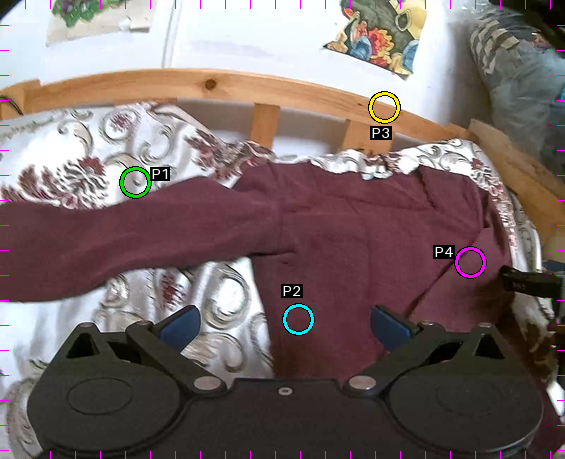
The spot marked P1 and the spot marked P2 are 270 mm apart.
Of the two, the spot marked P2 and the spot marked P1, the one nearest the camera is the spot marked P2.
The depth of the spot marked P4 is 316 mm.
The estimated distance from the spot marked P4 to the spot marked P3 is 350 mm.
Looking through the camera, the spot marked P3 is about 469 mm away.
